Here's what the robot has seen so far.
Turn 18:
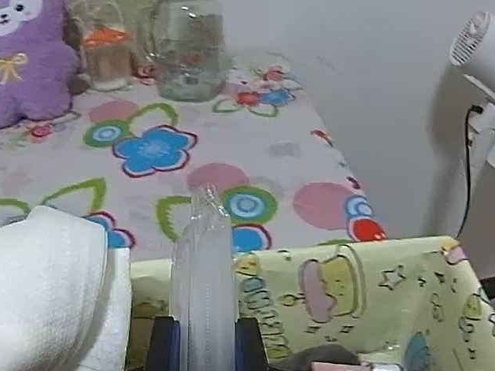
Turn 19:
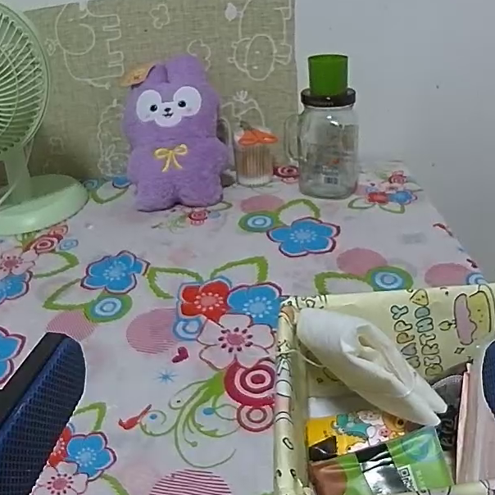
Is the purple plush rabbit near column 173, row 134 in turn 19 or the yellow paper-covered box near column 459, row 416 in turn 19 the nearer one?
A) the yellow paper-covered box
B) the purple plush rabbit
A) the yellow paper-covered box
